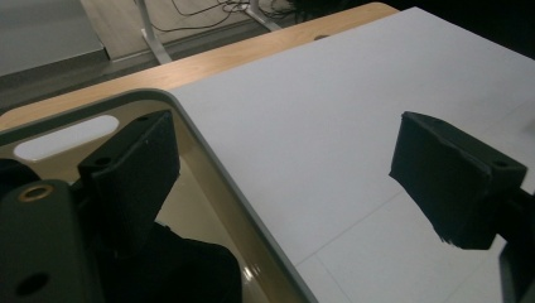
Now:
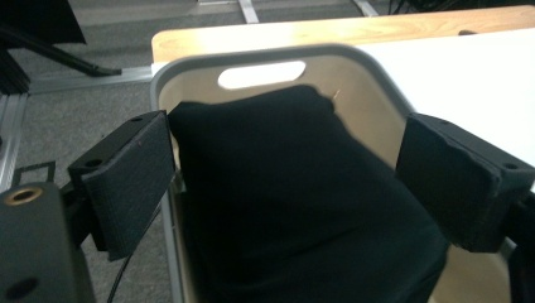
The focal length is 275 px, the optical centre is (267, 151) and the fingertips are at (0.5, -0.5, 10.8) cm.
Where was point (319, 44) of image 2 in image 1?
[117, 95]
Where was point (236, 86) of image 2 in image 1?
[46, 155]
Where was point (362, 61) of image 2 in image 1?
[168, 99]
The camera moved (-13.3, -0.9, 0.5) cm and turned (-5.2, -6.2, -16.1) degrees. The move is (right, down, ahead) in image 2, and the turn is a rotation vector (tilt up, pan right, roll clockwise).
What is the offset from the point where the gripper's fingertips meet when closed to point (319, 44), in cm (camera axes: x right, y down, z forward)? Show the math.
In image 1: (117, 95)
Lens distortion: small
With the camera's turn undone = (117, 95) rotated by (5.2, 6.2, 16.1) degrees = (174, 37)
Parallax in x = 174 - 319 = -145 px
Pixels from centre = 174 - 267 = -93 px
Depth = (focal length · move right - pixels from centre · move ahead) / parallax = (275 · (-13.3) - (-93) · 0.5) / (-145) = (-3657.5 - (-46.5)) / (-145) = -3611 / (-145) = 24.9 cm
Right of the camera = (x - centre x) · depth / focal length = (319 - 267) · 24.9 / 275 = 4.7 cm
Down from the camera = (y - centre y) · depth / focal length = (44 - 151) · 24.9 / 275 = -9.7 cm
From the fingertips = (right, down, depth) - fingertips = (4.7, -9.7, 24.9) - (0.5, -0.5, 10.8) = (4.2, -9.2, 14.1) cm
If I closed now, would that point be between the fingertips? no
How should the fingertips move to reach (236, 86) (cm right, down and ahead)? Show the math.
In image 1: (46, 155)
Lens distortion: small
With the camera's turn undone = (46, 155) rotated by (5.2, 6.2, 16.1) degrees = (99, 77)
Parallax in x = 99 - 236 = -137 px
Pixels from centre = 99 - 267 = -168 px
Depth = (focal length · move right - pixels from centre · move ahead) / parallax = (275 · (-13.3) - (-168) · 0.5) / (-137) = (-3657.5 - (-84)) / (-137) = -3573.5 / (-137) = 26.1 cm
Right of the camera = (x - centre x) · depth / focal length = (236 - 267) · 26.1 / 275 = -2.9 cm
Down from the camera = (y - centre y) · depth / focal length = (86 - 151) · 26.1 / 275 = -6.2 cm
From the fingertips = (right, down, depth) - fingertips = (-2.9, -6.2, 26.1) - (0.5, -0.5, 10.8) = (-3.4, -5.7, 15.3) cm
If I closed now, would that point be between the fingertips? no
